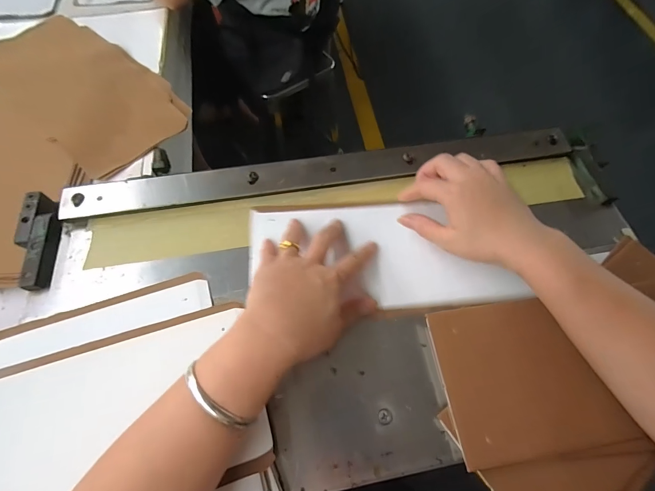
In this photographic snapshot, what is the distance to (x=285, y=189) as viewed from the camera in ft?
1.216

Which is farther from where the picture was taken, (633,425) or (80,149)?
(80,149)

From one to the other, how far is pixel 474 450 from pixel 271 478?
0.160 meters

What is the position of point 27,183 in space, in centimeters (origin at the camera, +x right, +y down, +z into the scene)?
(-50.6, -10.5, 56.1)

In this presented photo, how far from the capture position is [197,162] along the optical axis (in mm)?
1306

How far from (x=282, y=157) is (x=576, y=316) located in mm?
1052

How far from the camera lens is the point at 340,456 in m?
0.271

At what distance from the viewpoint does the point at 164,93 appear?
583mm

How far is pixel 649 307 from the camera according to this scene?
0.244m

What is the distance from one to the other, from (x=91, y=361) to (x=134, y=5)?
759 millimetres

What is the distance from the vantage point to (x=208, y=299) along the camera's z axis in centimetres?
32.2

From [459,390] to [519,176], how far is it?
265 millimetres

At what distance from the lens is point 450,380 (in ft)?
0.926

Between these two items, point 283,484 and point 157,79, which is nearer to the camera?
point 283,484

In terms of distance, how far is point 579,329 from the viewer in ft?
0.860

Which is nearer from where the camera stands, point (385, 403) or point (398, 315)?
point (385, 403)

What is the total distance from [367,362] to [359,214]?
0.157 m

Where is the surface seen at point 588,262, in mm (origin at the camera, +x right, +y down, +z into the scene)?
(206, 14, 263)

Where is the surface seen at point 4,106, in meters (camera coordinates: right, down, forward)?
(-0.550, -0.236, 0.566)

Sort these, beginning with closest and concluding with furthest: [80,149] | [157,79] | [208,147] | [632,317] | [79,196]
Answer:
[632,317]
[79,196]
[80,149]
[157,79]
[208,147]

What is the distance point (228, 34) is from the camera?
2.842ft

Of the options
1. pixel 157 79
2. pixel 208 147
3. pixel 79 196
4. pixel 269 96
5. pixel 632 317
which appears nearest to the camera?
pixel 632 317

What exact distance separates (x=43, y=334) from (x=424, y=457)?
35.0 cm
